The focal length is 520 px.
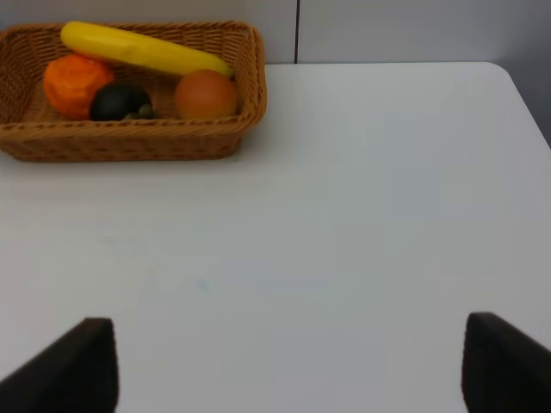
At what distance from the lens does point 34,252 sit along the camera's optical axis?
1.524ft

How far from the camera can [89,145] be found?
19.65 inches

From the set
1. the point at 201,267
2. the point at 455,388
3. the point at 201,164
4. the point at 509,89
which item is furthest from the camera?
the point at 509,89

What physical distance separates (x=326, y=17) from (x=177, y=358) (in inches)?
16.88

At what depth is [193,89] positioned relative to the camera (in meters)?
0.517

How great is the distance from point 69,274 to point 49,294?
0.077ft

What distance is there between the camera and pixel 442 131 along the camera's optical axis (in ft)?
1.910

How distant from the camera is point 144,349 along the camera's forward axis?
0.403m

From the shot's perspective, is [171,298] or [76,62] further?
[76,62]

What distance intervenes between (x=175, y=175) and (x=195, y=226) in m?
0.075

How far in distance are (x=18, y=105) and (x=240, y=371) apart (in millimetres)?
382

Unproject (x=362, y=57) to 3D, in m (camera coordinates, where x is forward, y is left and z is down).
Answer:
(0.662, -0.111, -0.195)

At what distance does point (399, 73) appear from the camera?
25.93 inches

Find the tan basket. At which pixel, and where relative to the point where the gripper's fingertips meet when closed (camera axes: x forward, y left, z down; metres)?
(129,142), offset (0.378, 0.143, -0.096)

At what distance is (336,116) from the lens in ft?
1.969

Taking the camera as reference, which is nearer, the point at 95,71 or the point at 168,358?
the point at 168,358

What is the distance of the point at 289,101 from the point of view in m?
0.618

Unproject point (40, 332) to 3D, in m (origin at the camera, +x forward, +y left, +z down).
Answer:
(0.412, 0.184, 0.096)
